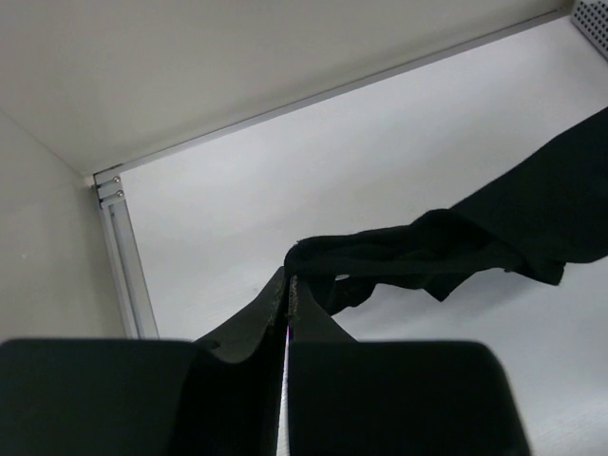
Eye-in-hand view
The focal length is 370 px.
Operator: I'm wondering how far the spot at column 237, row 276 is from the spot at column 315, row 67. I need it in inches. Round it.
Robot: Approx. 15 in
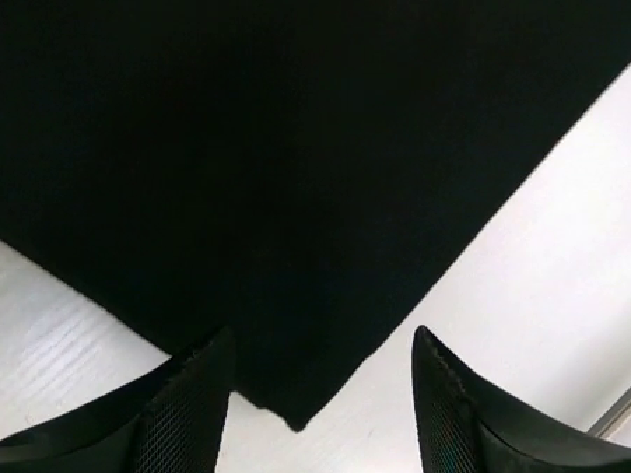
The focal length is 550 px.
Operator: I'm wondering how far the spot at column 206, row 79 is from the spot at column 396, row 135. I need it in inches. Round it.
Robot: Approx. 3 in
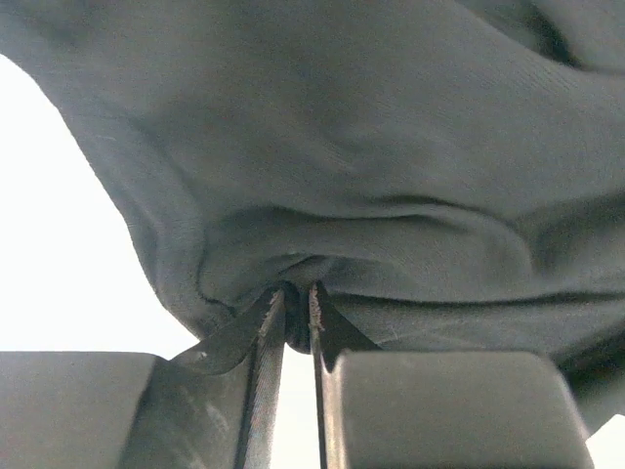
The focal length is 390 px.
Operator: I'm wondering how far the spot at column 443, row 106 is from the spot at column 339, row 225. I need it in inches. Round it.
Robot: Approx. 2 in
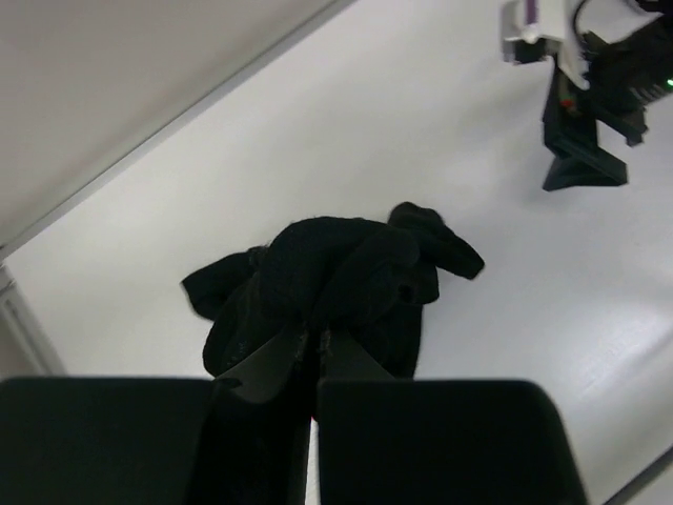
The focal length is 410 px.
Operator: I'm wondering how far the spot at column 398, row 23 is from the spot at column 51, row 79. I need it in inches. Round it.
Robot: Approx. 18 in
